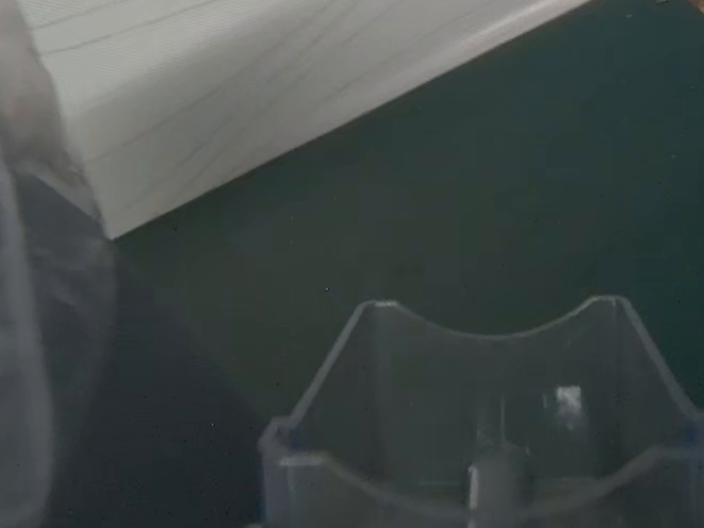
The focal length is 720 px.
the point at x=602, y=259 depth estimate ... 0.414 m
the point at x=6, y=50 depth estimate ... 0.193 m
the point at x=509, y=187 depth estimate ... 0.483 m
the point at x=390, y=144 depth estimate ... 0.572 m
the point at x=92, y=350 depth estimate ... 0.206 m
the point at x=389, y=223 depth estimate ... 0.515 m
